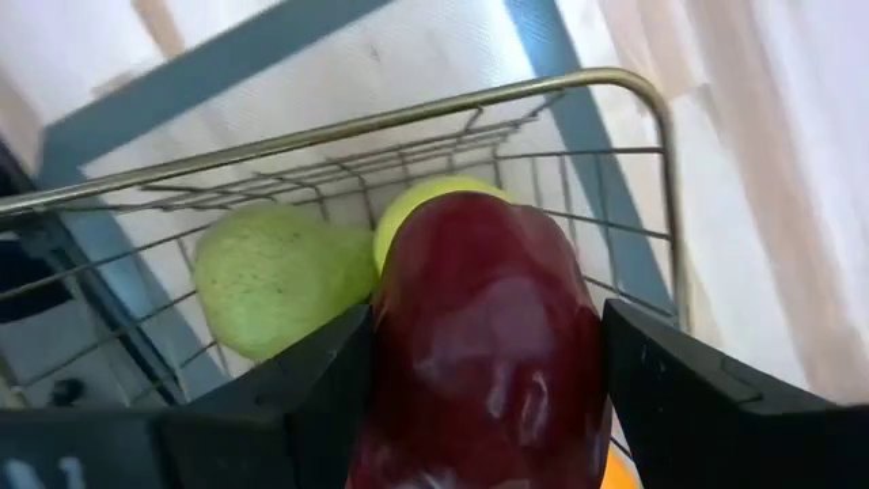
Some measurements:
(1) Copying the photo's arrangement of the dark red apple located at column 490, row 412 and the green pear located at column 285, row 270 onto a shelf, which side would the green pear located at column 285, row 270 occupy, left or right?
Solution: Left.
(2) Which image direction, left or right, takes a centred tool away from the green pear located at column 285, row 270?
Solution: Right.
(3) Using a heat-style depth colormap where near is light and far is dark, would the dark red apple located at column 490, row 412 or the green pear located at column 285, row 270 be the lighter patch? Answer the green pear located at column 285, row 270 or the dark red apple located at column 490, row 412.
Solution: The dark red apple.
